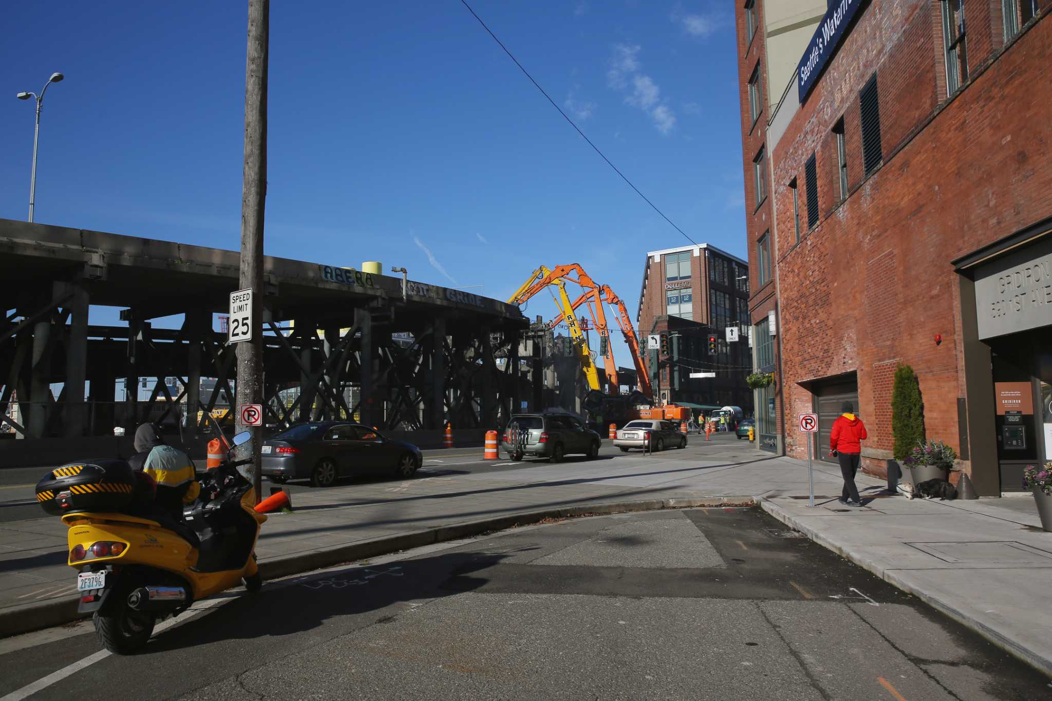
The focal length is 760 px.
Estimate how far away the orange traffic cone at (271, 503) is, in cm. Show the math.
Opposite edges: (256, 512), (287, 496)
Physical size ~ 34.1 cm
Apparent size = sqrt((287 - 256)**2 + (512 - 496)**2) = 35 px
Distance = focal length * physical size / apparent size = 760 * 34.1 / 35 = 740.5 cm
